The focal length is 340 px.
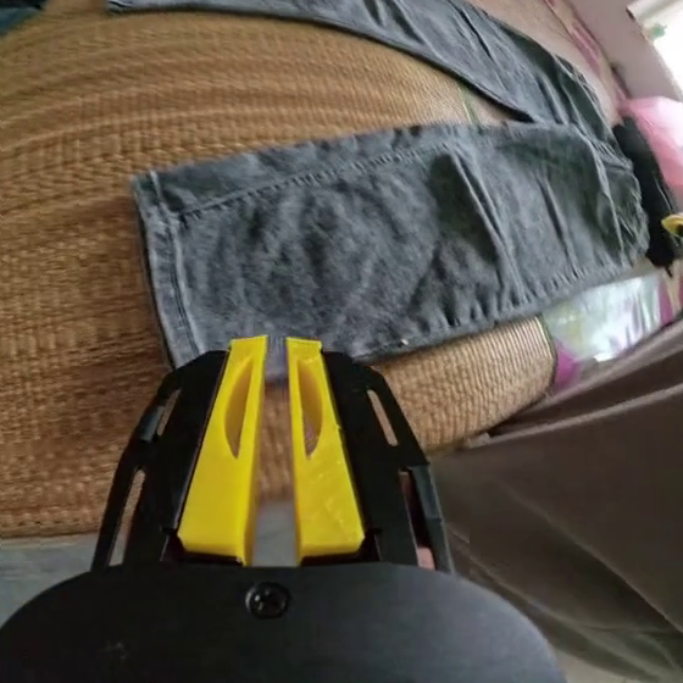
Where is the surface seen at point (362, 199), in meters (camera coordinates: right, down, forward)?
(0.028, -0.159, 0.371)

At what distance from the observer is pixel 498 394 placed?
447 mm

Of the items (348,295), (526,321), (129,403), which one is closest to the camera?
(129,403)

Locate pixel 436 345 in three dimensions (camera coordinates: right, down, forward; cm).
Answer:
(11.4, 0.5, 40.9)

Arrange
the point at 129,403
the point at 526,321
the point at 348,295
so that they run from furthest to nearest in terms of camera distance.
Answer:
the point at 526,321
the point at 348,295
the point at 129,403

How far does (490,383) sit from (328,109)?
40.8 centimetres

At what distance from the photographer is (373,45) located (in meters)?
0.419

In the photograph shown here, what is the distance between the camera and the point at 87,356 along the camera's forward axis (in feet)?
0.825

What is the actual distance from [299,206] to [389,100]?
0.250 metres

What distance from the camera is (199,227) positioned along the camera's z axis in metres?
0.293

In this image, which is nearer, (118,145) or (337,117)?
(118,145)

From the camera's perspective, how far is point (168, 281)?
0.916ft

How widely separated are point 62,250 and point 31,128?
6.38 inches

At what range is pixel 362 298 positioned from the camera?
0.359m

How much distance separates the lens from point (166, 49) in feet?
0.940

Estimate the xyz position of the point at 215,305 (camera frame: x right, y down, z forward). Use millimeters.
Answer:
(-114, -33, 296)

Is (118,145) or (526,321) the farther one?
(526,321)

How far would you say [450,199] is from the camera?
1.426ft

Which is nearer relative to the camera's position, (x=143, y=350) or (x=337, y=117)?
(x=143, y=350)

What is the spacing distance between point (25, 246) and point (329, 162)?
13.20 inches

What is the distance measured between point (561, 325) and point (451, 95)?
1.460 ft

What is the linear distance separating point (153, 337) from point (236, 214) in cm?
14.2

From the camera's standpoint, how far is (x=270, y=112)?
0.342 meters
